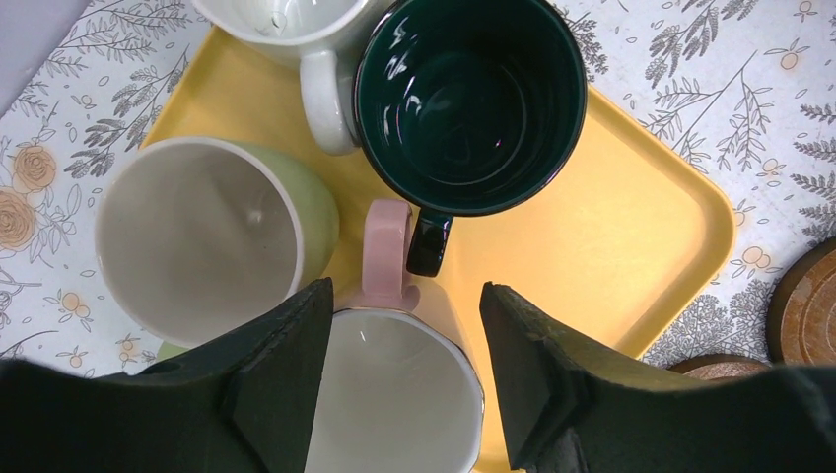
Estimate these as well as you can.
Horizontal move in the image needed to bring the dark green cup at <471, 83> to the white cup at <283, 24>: left.
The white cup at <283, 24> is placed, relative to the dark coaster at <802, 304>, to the left in this shot.
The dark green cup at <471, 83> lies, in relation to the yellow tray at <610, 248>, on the left side of it in the image.
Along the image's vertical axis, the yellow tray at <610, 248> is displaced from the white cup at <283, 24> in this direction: down.
